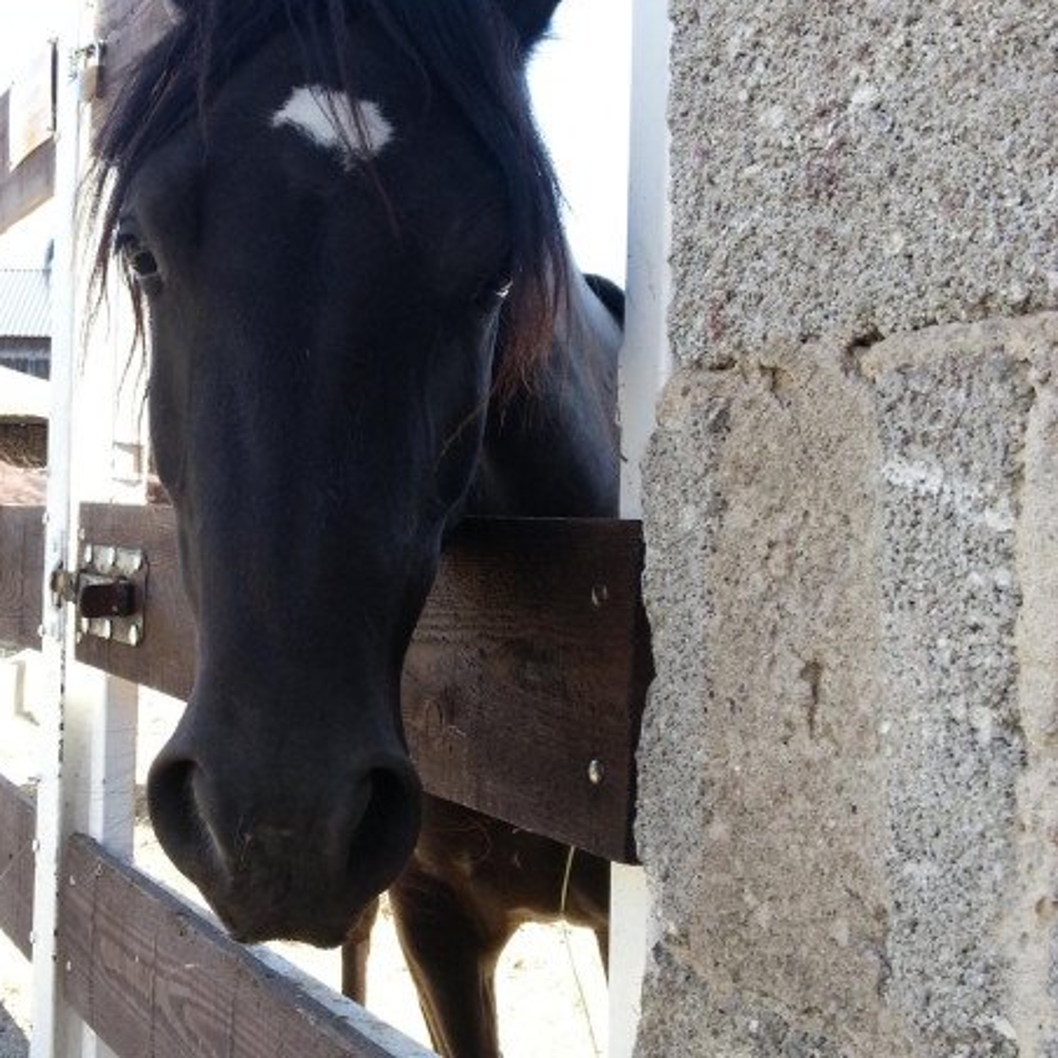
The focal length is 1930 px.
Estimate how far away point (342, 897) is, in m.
1.281
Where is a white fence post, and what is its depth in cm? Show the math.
Location: (80, 689)
Endpoints: (73, 1054), (87, 15)
Apparent span = sqrt((87 - 73)**2 + (1054 - 15)**2) = 1039 px
True span ~ 105.9 cm
Distance = focal length * true span / apparent span = 1930 * 105.9 / 1039 = 196.7 cm
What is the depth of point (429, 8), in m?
1.478
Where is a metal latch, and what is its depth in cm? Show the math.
Location: (106, 593)
Endpoints: (83, 548), (132, 644)
Apparent span = sqrt((132 - 83)**2 + (644 - 548)**2) = 108 px
True span ~ 10.4 cm
Distance = focal length * true span / apparent span = 1930 * 10.4 / 108 = 185.9 cm
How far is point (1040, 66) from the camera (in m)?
1.103
